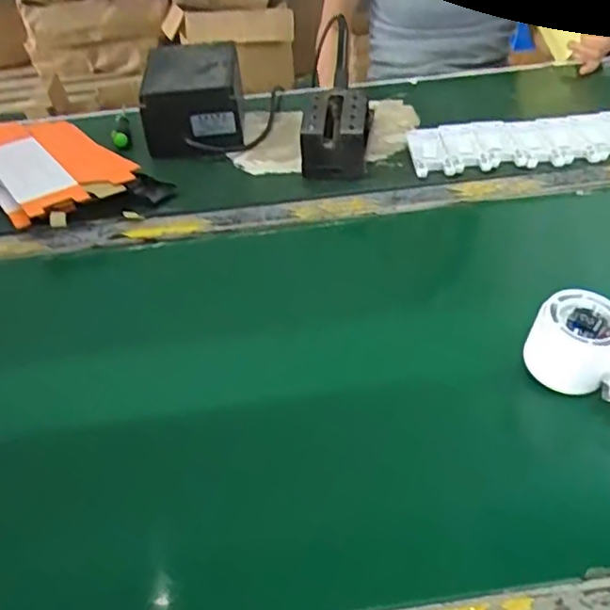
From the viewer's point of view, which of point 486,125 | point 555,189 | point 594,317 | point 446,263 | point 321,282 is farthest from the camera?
point 446,263

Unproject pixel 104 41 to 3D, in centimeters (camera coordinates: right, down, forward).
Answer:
(-82.5, -108.0, 263.6)

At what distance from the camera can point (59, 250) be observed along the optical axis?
0.64 m

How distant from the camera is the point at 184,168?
2.442 ft

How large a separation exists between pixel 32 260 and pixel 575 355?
1.651 ft

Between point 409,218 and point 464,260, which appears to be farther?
point 464,260

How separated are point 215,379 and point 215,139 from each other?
1.006ft

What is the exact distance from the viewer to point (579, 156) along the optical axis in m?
0.69

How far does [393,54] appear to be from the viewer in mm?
1165

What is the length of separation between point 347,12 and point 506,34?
0.944 ft

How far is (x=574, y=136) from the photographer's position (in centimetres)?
72.5

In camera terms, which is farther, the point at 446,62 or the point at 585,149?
the point at 446,62

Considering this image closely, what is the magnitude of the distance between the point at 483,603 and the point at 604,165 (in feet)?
1.71

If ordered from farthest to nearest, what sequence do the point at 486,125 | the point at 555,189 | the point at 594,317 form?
the point at 486,125
the point at 555,189
the point at 594,317

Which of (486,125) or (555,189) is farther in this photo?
(486,125)

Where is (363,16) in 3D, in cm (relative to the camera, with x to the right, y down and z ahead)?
(10.6, -52.2, 116.2)

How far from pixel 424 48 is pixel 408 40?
3.2 centimetres

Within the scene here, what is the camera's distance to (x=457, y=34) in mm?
1120

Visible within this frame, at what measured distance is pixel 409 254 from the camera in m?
1.19

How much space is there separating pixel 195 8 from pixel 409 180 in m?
2.15

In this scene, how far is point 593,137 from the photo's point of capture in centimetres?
72.0

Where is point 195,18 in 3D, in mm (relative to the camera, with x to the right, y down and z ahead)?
(-423, -1106, 2477)

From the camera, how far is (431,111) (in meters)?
0.95
